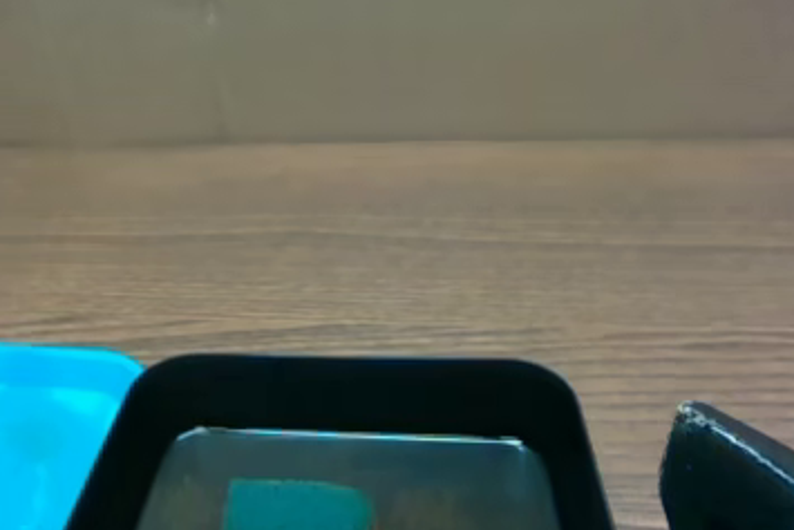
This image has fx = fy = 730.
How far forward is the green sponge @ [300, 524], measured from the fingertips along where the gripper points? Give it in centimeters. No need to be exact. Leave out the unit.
11
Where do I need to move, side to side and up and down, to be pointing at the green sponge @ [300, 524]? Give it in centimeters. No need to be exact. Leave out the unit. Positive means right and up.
(0, -15)
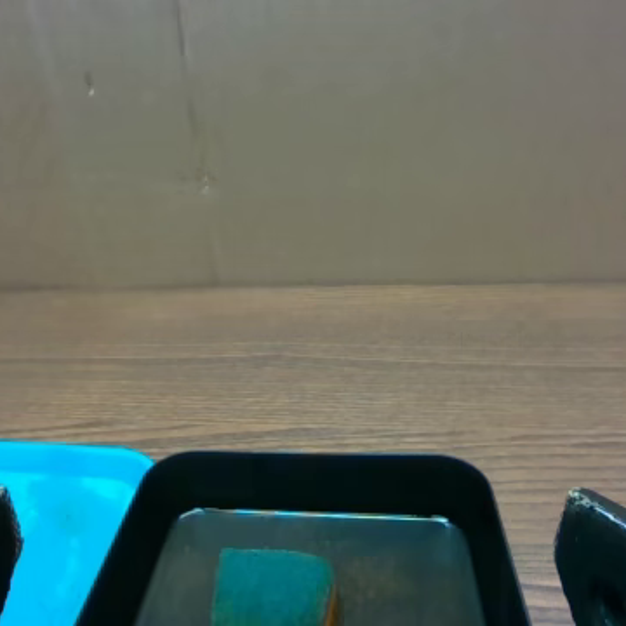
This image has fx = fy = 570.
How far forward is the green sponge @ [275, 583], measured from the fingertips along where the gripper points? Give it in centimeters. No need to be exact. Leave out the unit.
11
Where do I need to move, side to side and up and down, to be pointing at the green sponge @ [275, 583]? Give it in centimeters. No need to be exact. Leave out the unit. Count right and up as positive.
(0, -15)
